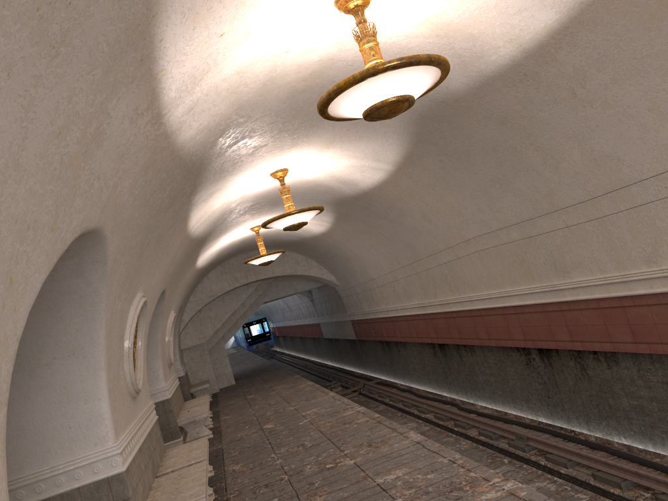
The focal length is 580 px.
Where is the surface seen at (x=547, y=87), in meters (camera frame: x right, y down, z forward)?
(2.05, -1.56, 5.55)

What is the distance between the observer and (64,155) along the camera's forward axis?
2857mm

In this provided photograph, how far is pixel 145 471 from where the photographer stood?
6.25 meters

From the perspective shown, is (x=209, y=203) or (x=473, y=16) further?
(x=209, y=203)

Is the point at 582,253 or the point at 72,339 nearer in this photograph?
the point at 72,339

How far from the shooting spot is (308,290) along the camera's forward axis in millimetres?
22953

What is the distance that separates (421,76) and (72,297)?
10.9ft

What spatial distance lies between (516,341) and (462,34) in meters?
5.61

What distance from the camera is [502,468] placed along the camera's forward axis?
328 inches

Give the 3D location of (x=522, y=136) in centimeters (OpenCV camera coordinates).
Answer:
(211, -128, 647)

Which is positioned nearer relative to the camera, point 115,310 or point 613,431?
point 115,310

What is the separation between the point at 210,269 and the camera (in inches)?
676

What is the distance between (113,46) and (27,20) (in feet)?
2.51

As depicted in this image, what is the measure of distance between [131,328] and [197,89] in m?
3.26

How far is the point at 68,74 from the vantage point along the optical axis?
247 cm

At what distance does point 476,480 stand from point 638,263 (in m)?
2.98

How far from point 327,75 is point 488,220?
3917 mm

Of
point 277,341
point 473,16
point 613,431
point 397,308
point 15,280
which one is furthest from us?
point 277,341

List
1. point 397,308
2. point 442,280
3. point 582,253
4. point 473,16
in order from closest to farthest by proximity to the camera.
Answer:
point 473,16 → point 582,253 → point 442,280 → point 397,308

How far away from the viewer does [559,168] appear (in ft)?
21.4

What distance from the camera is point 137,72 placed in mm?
3186

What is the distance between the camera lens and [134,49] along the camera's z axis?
116 inches

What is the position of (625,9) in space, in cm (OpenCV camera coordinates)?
(217, -180, 432)
